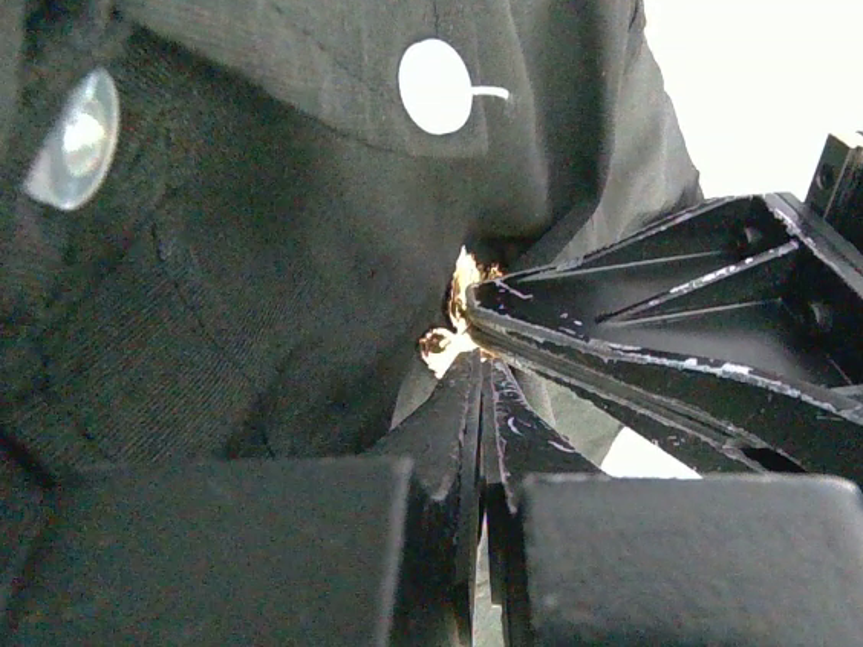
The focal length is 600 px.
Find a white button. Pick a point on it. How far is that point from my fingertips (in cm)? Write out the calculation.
Where the fingertips would meet: pixel (484, 363), depth ~ 14.9 cm
White button: pixel (72, 161), depth ~ 4.6 cm
Ahead = object depth - fingertip depth = 4.6 - 14.9 = -10.3 cm
Right of the fingertips ~ -3.1 cm
Down from the fingertips ~ -2.9 cm
Distance = sqrt(ahead**2 + right**2 + down**2) = sqrt((-10.3)**2 + (-3.1)**2 + (-2.9)**2) = 11.1 cm
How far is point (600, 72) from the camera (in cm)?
15.3
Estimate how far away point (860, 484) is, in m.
0.10
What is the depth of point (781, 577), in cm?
3.1
